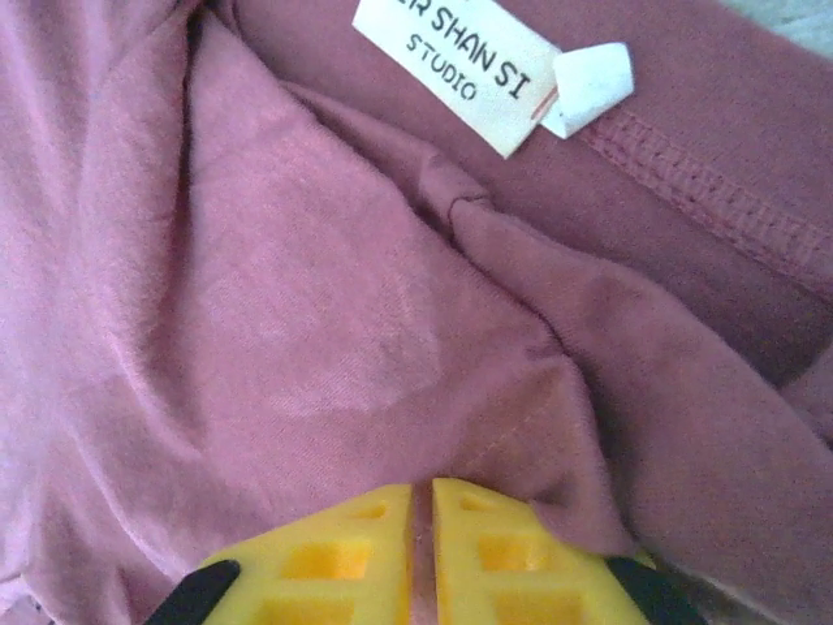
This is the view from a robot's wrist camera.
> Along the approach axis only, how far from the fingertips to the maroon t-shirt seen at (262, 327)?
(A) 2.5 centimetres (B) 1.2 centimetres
(A) 2.5 centimetres
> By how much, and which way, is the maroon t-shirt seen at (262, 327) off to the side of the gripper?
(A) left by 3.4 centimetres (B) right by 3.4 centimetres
(A) left by 3.4 centimetres
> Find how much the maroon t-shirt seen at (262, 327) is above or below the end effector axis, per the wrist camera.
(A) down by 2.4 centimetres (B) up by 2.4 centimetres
(B) up by 2.4 centimetres
